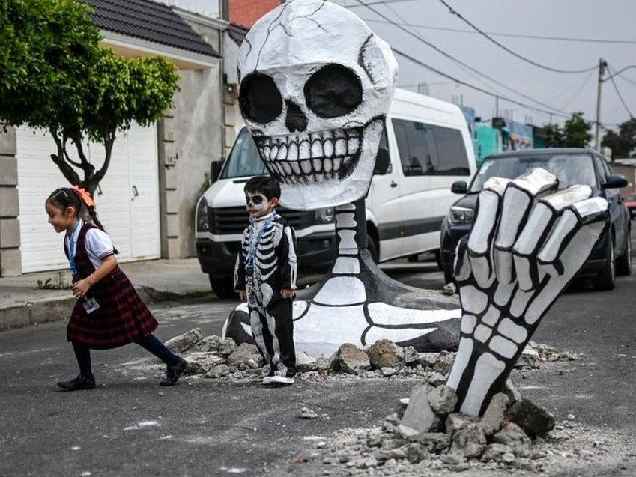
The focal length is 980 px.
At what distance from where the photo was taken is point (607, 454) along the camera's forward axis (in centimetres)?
436

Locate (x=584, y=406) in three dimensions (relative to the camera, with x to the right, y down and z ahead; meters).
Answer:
(1.47, 0.93, 5.39)

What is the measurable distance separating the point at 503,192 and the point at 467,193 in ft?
25.0

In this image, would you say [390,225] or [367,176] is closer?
[367,176]

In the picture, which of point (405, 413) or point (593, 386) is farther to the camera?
point (593, 386)

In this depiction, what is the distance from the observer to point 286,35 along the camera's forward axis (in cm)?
685

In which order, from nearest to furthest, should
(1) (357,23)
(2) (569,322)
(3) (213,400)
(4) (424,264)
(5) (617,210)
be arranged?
(3) (213,400)
(1) (357,23)
(2) (569,322)
(5) (617,210)
(4) (424,264)

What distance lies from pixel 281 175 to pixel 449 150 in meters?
8.38

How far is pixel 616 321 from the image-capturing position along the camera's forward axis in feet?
28.8

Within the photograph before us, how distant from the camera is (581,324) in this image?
8646mm

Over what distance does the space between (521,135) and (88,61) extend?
41.7m

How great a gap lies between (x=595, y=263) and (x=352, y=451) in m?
7.16

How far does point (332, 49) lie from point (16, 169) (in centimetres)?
848

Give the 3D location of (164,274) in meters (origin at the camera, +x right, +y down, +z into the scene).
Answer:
(-2.29, 0.54, 14.66)

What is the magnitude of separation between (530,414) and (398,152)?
28.7ft

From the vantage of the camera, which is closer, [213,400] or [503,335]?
[503,335]

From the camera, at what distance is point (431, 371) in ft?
20.9

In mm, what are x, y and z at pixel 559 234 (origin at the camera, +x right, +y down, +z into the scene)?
(1020, -19, 4113)

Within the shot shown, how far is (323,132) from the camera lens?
267 inches

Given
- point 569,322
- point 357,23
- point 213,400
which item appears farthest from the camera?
point 569,322

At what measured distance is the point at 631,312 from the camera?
9323 millimetres

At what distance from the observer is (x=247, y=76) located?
7.05 metres

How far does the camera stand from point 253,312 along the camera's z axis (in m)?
6.34
